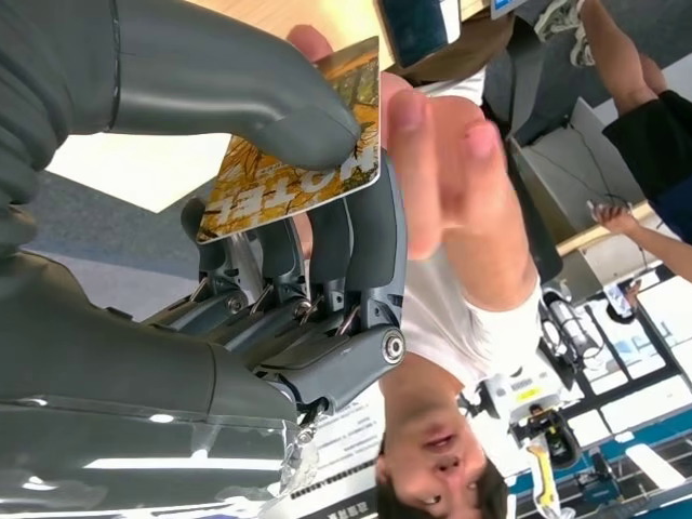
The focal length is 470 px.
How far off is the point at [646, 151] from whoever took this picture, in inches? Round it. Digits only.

55

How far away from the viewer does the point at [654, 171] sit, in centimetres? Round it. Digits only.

137

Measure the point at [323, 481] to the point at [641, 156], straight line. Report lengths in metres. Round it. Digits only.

5.39

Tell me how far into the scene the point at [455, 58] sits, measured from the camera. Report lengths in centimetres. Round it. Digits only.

70

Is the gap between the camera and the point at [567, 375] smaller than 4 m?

yes

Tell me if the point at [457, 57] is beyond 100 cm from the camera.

no

